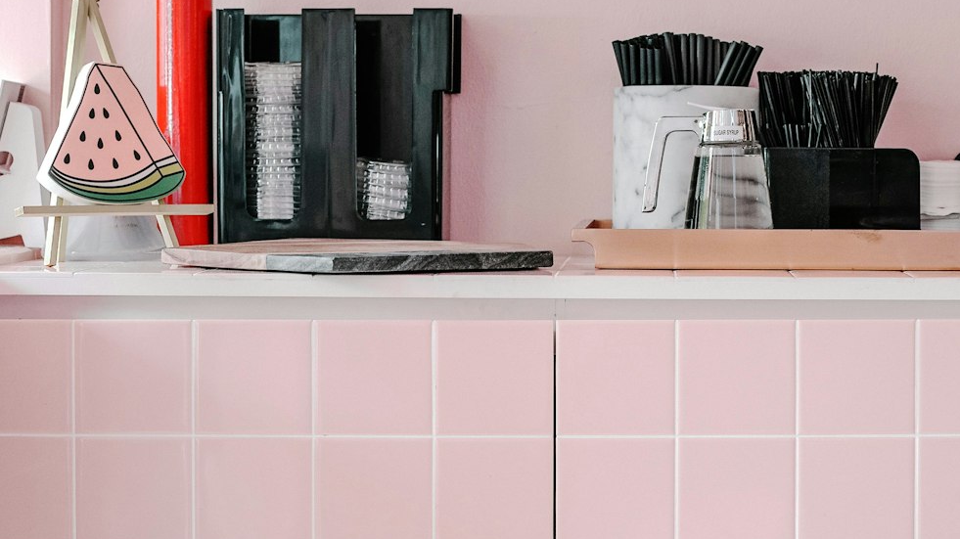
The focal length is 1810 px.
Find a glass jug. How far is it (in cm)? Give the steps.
Position in the image: (716, 170)
Opposite edges: (680, 117), (757, 229)
Size in pixels = sqrt((757 - 680)**2 + (229 - 117)**2) = 136 px
Physical size ~ 12.2 cm
Distance from the camera = focal length * physical size / size in pixels = 1810 * 12.2 / 136 = 162.4 cm
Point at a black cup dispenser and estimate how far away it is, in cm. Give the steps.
Position in the image: (341, 117)
Opposite edges: (219, 231), (455, 14)
Size in pixels = sqrt((455 - 219)**2 + (231 - 14)**2) = 321 px
Physical size ~ 30.7 cm
Distance from the camera = focal length * physical size / size in pixels = 1810 * 30.7 / 321 = 173.1 cm
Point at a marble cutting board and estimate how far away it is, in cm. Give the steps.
Position in the image: (359, 255)
Opposite edges: (161, 255), (552, 258)
Size in pixels = sqrt((552 - 161)**2 + (258 - 255)**2) = 391 px
Physical size ~ 33.5 cm
Distance from the camera = focal length * physical size / size in pixels = 1810 * 33.5 / 391 = 155.1 cm
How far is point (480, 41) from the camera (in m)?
1.840
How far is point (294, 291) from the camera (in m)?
1.542
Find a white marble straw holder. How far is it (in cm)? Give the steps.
Position in the image: (676, 153)
Opposite edges: (618, 227), (693, 84)
Size in pixels = sqrt((693 - 618)**2 + (227 - 84)**2) = 161 px
Physical size ~ 14.8 cm
Distance from the camera = focal length * physical size / size in pixels = 1810 * 14.8 / 161 = 166.4 cm
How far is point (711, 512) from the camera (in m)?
1.524
